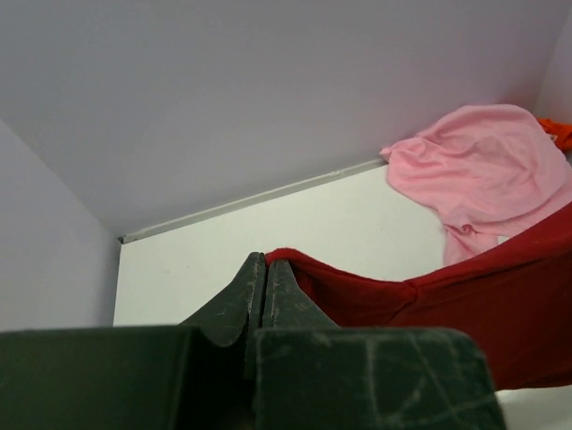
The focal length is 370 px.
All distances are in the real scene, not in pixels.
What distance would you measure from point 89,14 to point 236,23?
244 millimetres

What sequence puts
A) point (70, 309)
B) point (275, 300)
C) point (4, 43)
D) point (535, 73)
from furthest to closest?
point (535, 73)
point (70, 309)
point (4, 43)
point (275, 300)

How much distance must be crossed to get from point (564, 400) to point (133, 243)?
95.1 cm

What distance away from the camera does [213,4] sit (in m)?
0.635

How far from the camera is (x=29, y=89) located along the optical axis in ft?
2.208

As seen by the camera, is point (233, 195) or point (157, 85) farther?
point (233, 195)

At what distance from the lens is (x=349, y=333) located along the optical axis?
34 millimetres

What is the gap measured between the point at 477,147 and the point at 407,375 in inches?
38.72

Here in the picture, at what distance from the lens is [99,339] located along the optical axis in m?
0.034

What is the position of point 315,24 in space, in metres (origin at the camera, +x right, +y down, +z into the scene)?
(0.057, -0.362, 0.697)

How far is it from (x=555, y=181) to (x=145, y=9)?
0.892 meters

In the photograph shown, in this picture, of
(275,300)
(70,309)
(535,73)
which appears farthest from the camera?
(535,73)

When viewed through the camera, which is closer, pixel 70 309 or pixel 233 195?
pixel 70 309

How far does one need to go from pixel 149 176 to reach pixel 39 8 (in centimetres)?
38.3

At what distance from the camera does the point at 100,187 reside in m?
0.873

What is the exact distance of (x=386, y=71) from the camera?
2.635 ft

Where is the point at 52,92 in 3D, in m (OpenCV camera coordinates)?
(-0.439, -0.231, 0.686)

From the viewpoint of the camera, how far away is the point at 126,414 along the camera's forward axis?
30mm

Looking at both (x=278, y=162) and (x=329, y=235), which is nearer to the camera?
(x=329, y=235)

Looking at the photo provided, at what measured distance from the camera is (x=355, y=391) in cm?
3.1

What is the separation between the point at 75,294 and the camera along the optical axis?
0.766 metres

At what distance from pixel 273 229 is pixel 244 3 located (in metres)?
0.481

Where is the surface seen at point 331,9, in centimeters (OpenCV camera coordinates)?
(8.6, -38.3, 68.3)
